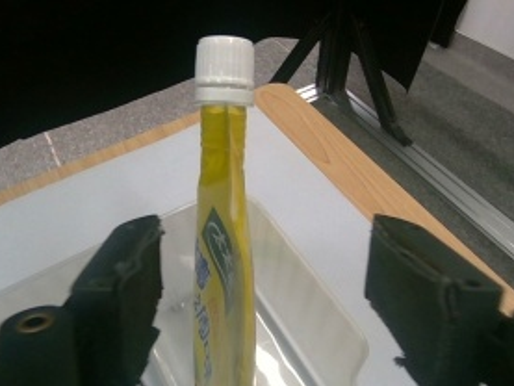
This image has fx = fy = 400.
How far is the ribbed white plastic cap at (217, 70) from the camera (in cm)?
12.4
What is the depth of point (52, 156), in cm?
135.4
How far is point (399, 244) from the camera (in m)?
0.085
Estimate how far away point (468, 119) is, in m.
1.347
